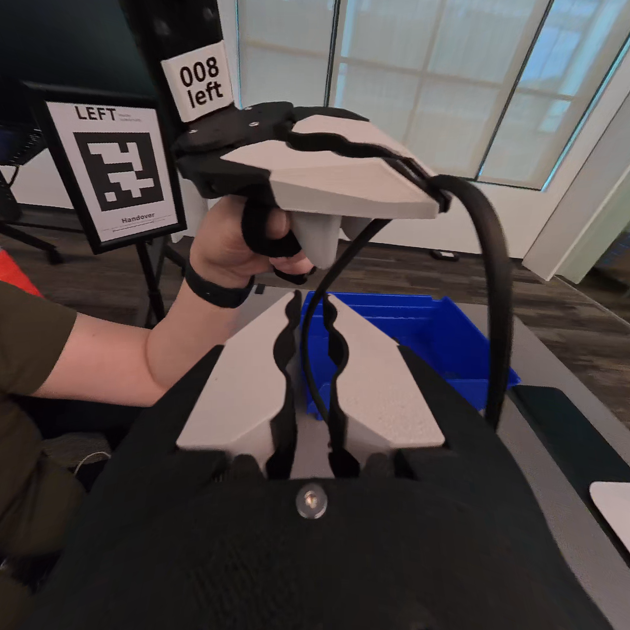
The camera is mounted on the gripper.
Operator: Give me the direct distance from pixel [397, 124] to pixel [484, 161].
A: 0.93 m
B: 1.47 m
Robot: A
Operator: Estimate how far from the lens pixel [237, 452] is.
A: 0.03 m
B: 0.06 m
C: 0.01 m
Robot: B
Operator: Could you work out the distance between pixel [373, 91] and pixel [237, 452]?
A: 6.72 m
B: 2.91 m
C: 4.42 m
Robot: B
Operator: Is pixel [484, 161] less than 3.5 m from the camera?
A: Yes
B: No
Robot: A
Operator: Find the depth of pixel [58, 477].
A: 0.54 m
B: 0.22 m
C: 0.85 m
D: 0.34 m
Robot: D
Operator: Please report the distance between the lens and pixel [373, 91].
A: 1.18 m
B: 2.21 m
Robot: B
Operator: Is pixel [93, 19] at a shallower depth than pixel [438, 236]?
A: No
B: Yes
Robot: B
